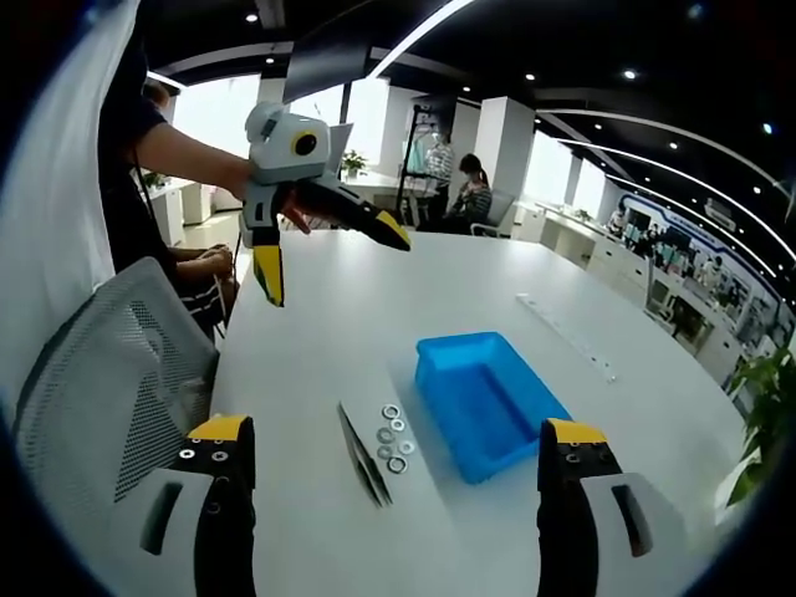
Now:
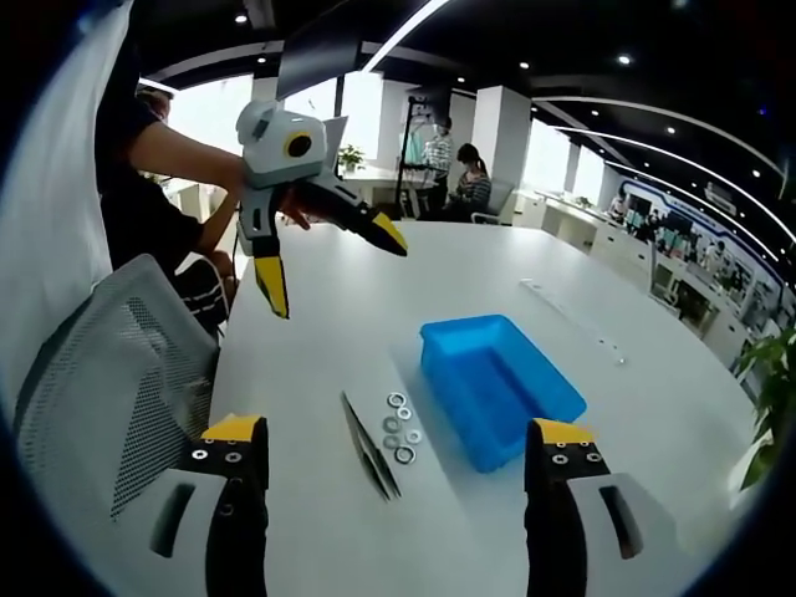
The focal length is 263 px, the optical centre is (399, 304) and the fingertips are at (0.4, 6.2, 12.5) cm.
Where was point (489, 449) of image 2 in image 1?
[478, 462]
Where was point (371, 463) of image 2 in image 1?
[365, 472]
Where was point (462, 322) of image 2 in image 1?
[457, 338]
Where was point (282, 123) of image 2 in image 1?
[290, 123]
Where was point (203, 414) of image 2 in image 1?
[201, 419]
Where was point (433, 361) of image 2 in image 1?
[428, 375]
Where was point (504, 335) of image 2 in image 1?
[497, 352]
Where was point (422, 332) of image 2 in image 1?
[418, 347]
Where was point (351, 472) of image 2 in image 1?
[345, 479]
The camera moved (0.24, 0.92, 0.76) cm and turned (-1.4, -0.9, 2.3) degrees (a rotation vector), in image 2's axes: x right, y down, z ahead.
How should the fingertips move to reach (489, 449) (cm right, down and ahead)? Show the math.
Same point in image 1: (478, 462)
Lens distortion: too large to triangulate
Depth by eye ≈ 17.6 cm
Right of the camera ≈ 7.1 cm
Down from the camera ≈ 11.5 cm
Offset = (right, down, depth) - fingertips = (7.1, 11.5, 17.6) - (0.4, 6.2, 12.5) = (6.7, 5.3, 5.1) cm
Between the fingers? no
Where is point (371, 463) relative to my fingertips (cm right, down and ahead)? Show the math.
Same point in image 1: (365, 472)
Lens distortion: too large to triangulate
Depth by eye ≈ 19.6 cm
Right of the camera ≈ -2.4 cm
Down from the camera ≈ 13.7 cm
Offset = (right, down, depth) - fingertips = (-2.4, 13.7, 19.6) - (0.4, 6.2, 12.5) = (-2.8, 7.5, 7.1) cm
Between the fingers? no
